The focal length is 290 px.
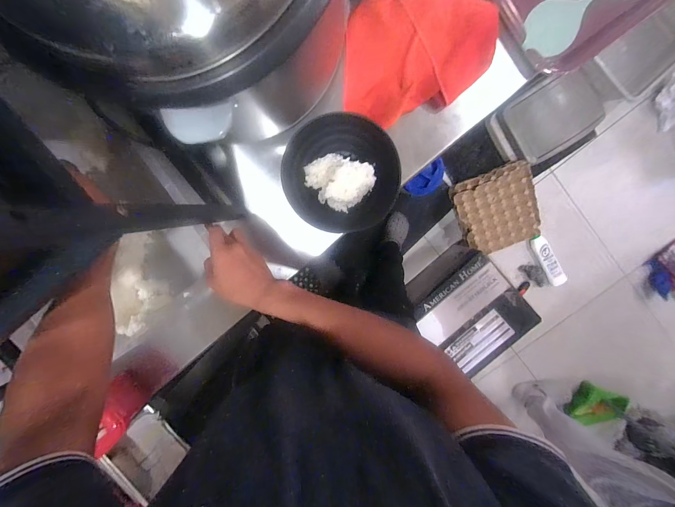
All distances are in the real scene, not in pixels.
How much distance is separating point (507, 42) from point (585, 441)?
48.72 inches

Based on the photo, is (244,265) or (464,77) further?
(464,77)

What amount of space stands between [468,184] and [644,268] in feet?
2.87

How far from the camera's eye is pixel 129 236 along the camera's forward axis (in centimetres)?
51.8

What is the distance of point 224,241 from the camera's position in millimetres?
410

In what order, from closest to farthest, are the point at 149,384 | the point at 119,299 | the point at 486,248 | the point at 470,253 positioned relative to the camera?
the point at 119,299 → the point at 149,384 → the point at 470,253 → the point at 486,248

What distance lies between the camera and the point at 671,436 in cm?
132.0

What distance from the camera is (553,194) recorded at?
4.386 feet

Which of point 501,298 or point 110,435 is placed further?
point 501,298

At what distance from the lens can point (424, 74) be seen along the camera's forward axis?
0.47m

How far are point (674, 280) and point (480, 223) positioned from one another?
901mm

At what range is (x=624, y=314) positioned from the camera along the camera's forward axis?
1324 mm

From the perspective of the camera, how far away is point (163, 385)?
0.58 meters

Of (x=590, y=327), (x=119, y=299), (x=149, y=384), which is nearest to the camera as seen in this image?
(x=119, y=299)

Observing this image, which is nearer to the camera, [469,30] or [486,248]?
[469,30]

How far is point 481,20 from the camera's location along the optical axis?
419 mm

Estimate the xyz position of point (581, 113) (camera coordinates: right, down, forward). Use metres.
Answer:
(0.955, -0.547, 1.138)

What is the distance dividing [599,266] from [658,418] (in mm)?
762

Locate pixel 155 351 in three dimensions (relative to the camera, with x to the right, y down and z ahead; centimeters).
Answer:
(-36.0, 19.4, 57.5)

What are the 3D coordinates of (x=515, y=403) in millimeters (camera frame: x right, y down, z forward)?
(831, 701, 1355)

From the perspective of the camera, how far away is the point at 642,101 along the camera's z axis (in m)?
1.18

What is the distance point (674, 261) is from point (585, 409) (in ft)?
2.44

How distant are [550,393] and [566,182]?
1.01m
